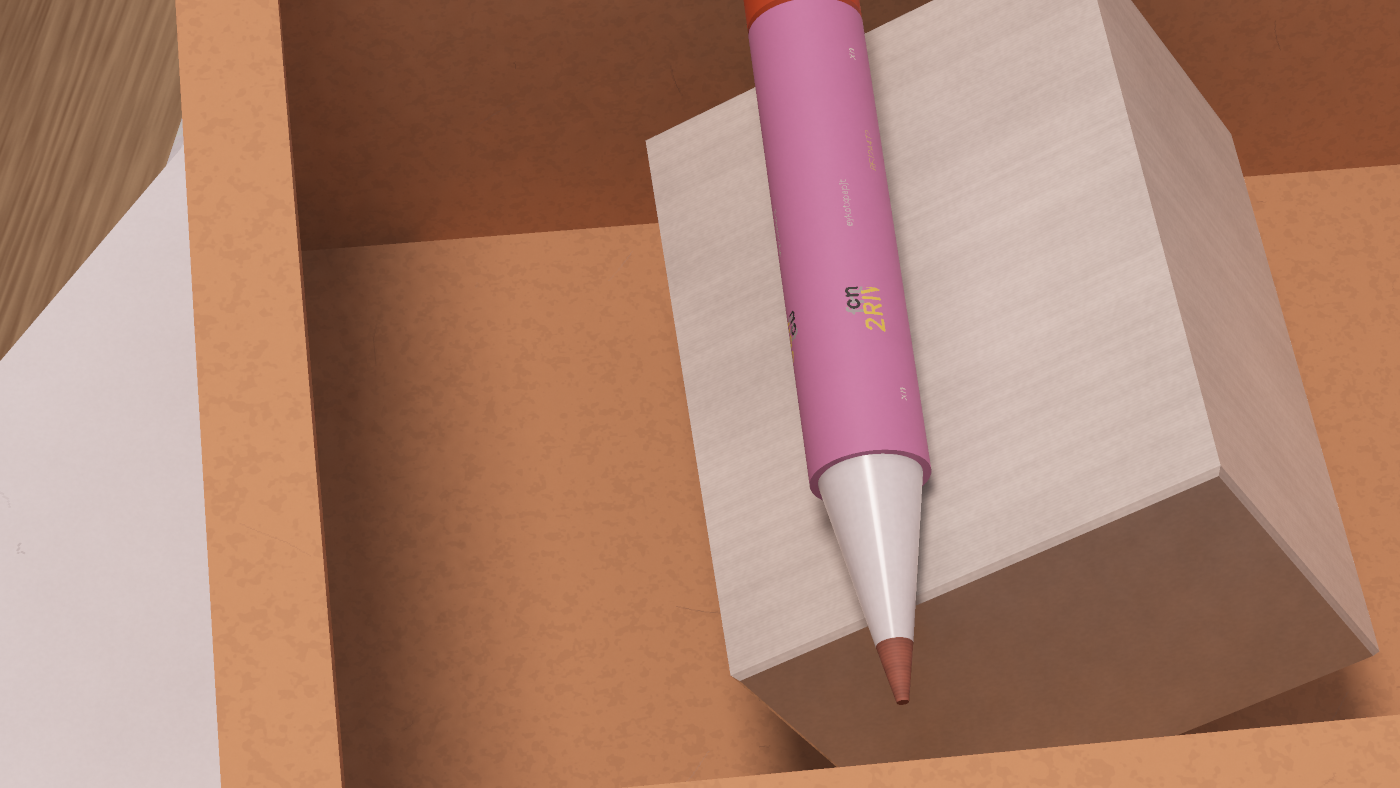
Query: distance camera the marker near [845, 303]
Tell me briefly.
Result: Estimated at 48.0 centimeters.
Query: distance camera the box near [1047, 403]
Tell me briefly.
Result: Estimated at 47.9 centimeters.
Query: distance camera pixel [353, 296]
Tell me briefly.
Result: Estimated at 57.9 centimeters.
